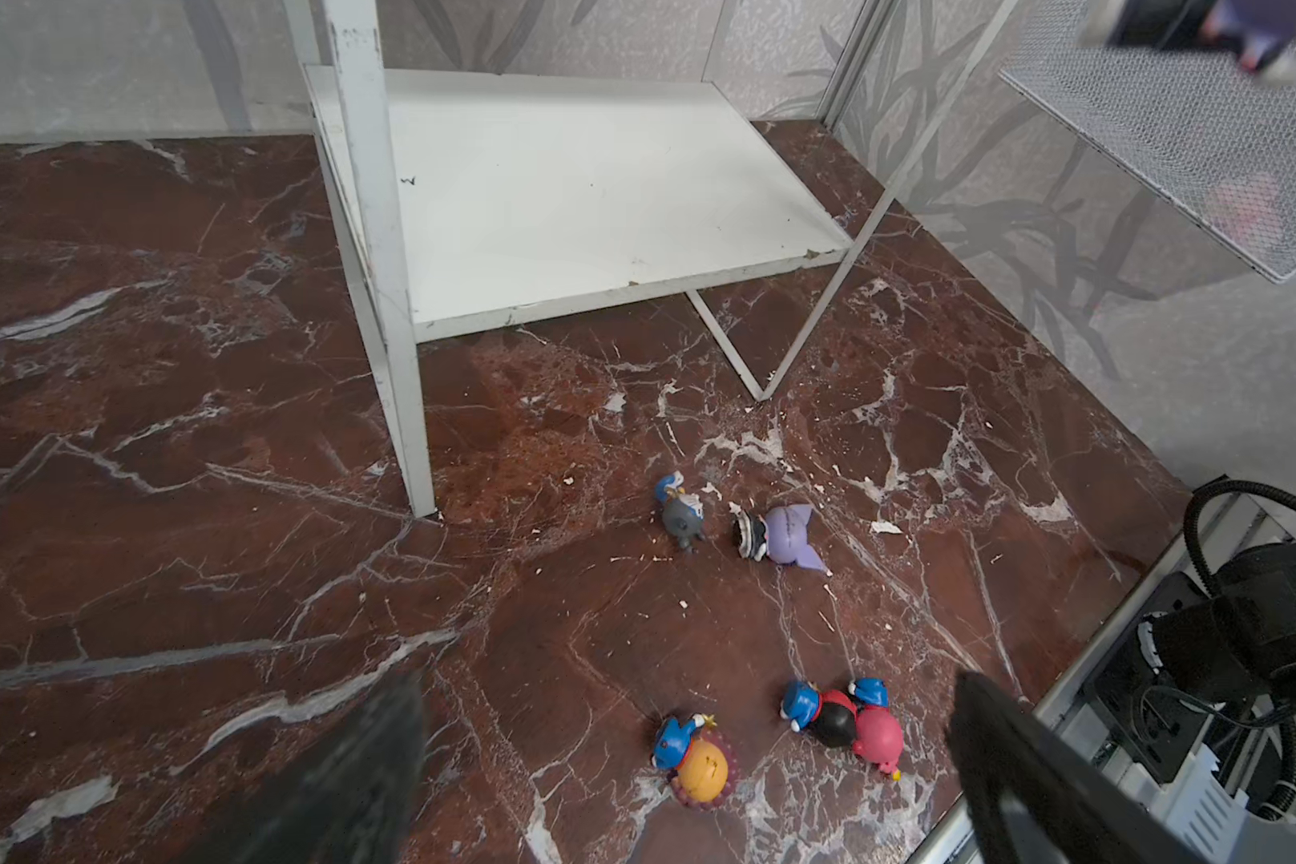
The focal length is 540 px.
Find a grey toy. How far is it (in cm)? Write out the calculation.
Location: (677, 505)
Edge pixels: (664, 478), (694, 538)
Size in pixels = √((694 − 664)² + (538 − 478)²) = 67 px
Physical size ≈ 4.4 cm
Distance = focal length × physical size ÷ size in pixels = 540 × 4.4 ÷ 67 = 35.5 cm
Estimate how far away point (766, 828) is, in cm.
30.5
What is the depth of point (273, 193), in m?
0.464
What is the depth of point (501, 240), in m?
0.273
